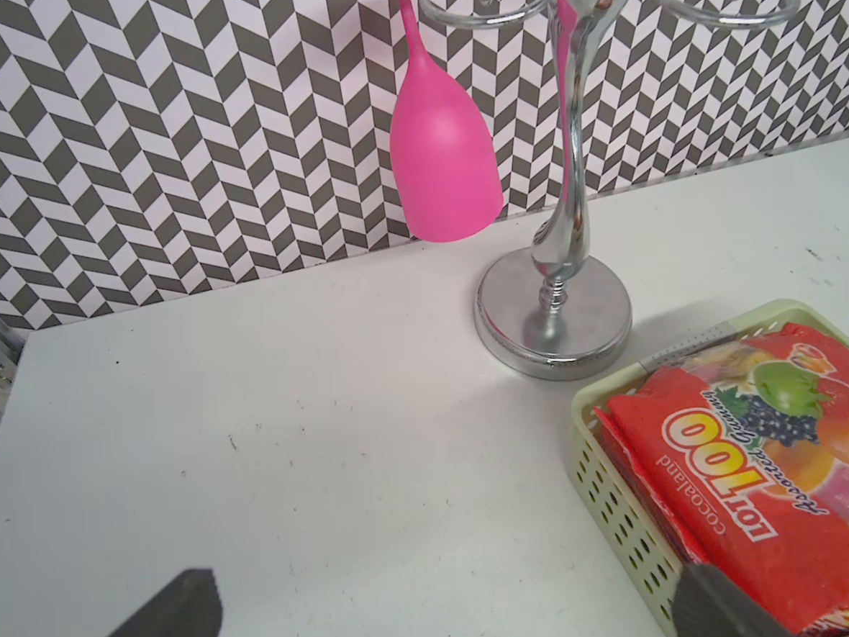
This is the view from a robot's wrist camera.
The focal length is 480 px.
the basket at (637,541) horizontal side vs hand:
right
the chrome stand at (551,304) horizontal side vs hand:
right
the red bag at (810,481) horizontal side vs hand:
right
the red bag forward separation from the gripper tips along the tool axis (cm):
12.2
the chrome stand along-axis offset from the jaw tips (cm):
33.5
